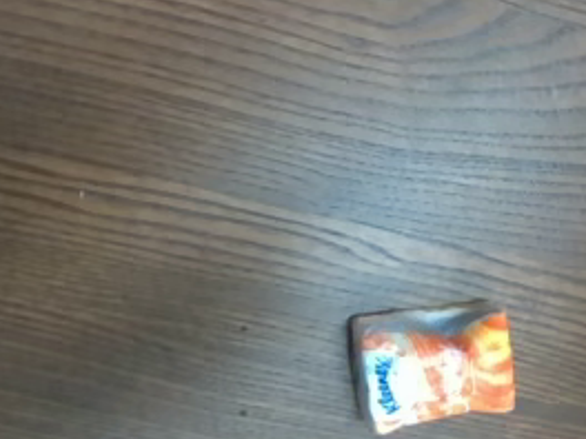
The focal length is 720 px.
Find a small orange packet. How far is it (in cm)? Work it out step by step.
Pixel: (431, 353)
Endpoints: (356, 376), (510, 356)
Span in the image = √((510 − 356)² + (376 − 356)²) = 155 px
Physical span ≈ 7.4 cm
Distance = focal length × physical span ÷ span in the image = 720 × 7.4 ÷ 155 = 34.4 cm
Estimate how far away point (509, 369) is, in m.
0.348
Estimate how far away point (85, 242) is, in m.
0.341
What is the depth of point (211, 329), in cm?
35.5
